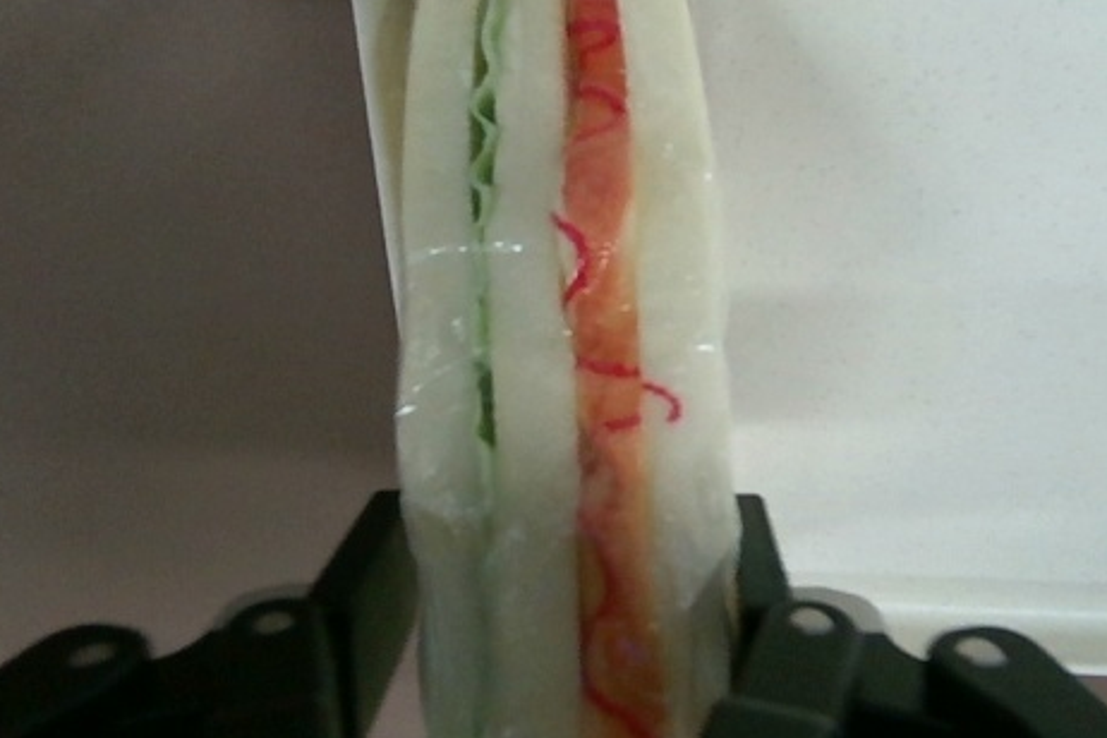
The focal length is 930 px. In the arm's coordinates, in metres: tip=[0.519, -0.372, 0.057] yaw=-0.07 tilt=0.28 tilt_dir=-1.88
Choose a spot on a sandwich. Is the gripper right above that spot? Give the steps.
Sandwich: pixel (564, 319)
Spot straight below the gripper: (572, 532)
Offset right in the picture: about 0.002 m
Offset up in the picture: about 0.048 m
Picture right, in the arm's axes = (cos(yaw), sin(yaw)) = (cos(-0.07), sin(-0.07)) = (0.998, -0.070)
Picture up, in the arm's axes = (-sin(yaw), cos(yaw)) = (0.070, 0.998)
Move = offset right * picture right + offset up * picture up = 0.002 * (0.998, -0.070) + 0.048 * (0.070, 0.998) = (0.005, 0.048) m
Goal = tip + move = (0.519, -0.372) + (0.005, 0.048) = (0.524, -0.324) m
Length of the move = sqrt(0.005^2 + 0.048^2) = 0.048 m
Lined up (within 0.02 m)? 0.048 >= 0.02, so no
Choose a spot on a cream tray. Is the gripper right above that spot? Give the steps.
Cream tray: pixel (950, 125)
Spot straight below the gripper: (572, 532)
Offset right in the picture: about 0.070 m
Offset up in the picture: about 0.058 m
Picture right, in the arm's axes = (cos(yaw), sin(yaw)) = (cos(-0.07), sin(-0.07)) = (0.998, -0.070)
Picture up, in the arm's axes = (-sin(yaw), cos(yaw)) = (0.070, 0.998)
Move = offset right * picture right + offset up * picture up = 0.070 * (0.998, -0.070) + 0.058 * (0.070, 0.998) = (0.074, 0.053) m
Goal = tip + move = (0.519, -0.372) + (0.074, 0.053) = (0.593, -0.319) m
Length of the move = sqrt(0.074^2 + 0.053^2) = 0.091 m
Lined up (within 0.02 m)? 0.091 >= 0.02, so no
